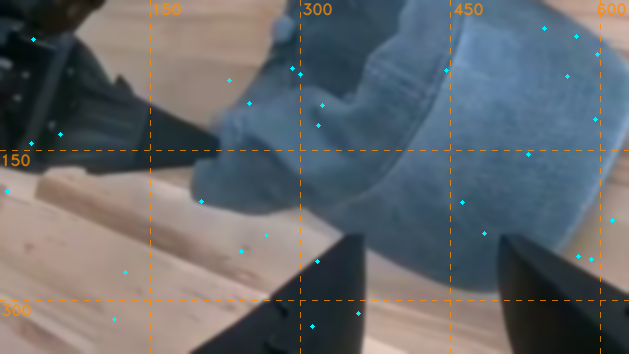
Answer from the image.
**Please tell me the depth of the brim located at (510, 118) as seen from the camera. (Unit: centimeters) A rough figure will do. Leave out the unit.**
19

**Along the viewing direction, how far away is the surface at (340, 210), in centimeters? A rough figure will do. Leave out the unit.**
24

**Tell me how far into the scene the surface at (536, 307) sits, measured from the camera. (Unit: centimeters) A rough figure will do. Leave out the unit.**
8

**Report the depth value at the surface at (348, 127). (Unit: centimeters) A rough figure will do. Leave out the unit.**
22

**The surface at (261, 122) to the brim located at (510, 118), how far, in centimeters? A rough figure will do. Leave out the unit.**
12

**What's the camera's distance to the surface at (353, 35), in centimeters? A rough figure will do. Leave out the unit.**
24

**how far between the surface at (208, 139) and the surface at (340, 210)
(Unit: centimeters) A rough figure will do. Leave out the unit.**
8

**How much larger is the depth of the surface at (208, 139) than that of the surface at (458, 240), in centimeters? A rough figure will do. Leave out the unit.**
6

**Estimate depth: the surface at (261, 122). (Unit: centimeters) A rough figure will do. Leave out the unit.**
25

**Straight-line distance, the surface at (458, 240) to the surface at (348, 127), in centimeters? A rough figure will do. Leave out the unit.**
7

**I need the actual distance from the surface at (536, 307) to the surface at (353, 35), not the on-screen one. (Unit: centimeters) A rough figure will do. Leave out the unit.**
18

